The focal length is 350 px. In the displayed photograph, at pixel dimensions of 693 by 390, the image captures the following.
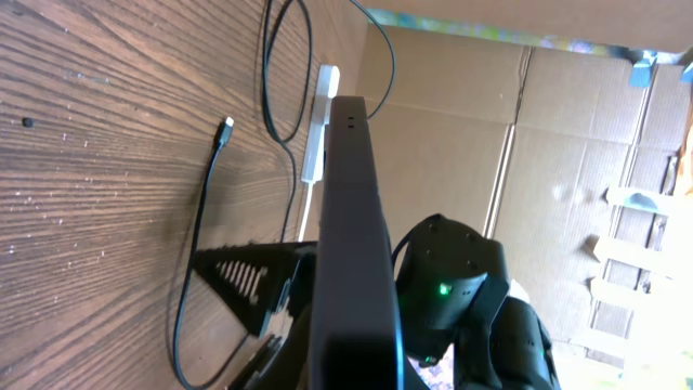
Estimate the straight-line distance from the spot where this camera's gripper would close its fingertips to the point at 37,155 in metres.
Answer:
0.171

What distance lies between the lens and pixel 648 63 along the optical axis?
0.890m

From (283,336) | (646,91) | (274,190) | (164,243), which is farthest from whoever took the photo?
(646,91)

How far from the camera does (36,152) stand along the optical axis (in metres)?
0.165

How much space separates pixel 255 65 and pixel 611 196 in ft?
3.219

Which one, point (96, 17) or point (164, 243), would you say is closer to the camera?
point (96, 17)

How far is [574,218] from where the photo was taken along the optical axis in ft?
3.094

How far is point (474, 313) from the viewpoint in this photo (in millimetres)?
254

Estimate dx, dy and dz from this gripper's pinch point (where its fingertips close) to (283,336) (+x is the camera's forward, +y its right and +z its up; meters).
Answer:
(0.605, -0.128, -0.247)

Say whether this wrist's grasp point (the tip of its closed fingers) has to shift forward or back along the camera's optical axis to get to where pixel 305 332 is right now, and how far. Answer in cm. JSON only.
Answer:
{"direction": "back", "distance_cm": 2.2}

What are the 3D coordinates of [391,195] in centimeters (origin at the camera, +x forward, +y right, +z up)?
(101.3, 12.6, 0.0)

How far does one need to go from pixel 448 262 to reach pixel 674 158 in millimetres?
1032

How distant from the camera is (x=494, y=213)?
97.3cm

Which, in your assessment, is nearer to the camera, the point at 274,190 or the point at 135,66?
the point at 135,66

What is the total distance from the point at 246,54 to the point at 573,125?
91.2 cm

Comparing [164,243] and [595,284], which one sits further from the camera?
[595,284]

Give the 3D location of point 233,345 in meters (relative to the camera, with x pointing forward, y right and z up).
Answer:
(0.457, -0.149, -0.195)

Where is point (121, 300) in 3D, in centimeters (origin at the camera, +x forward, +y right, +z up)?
(24.0, -15.6, -7.2)

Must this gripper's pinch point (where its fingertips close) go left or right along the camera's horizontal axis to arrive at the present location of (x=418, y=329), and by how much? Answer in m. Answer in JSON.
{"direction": "right", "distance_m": 0.054}

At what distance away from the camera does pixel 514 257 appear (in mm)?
973

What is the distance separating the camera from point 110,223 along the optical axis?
21.7cm

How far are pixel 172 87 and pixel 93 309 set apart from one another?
0.508ft

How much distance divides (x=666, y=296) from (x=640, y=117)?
0.478 metres

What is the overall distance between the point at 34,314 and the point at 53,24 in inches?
5.68

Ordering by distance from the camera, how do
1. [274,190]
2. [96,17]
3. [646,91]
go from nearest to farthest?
[96,17] → [274,190] → [646,91]

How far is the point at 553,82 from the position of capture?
92.7cm

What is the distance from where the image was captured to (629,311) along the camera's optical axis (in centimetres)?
93.8
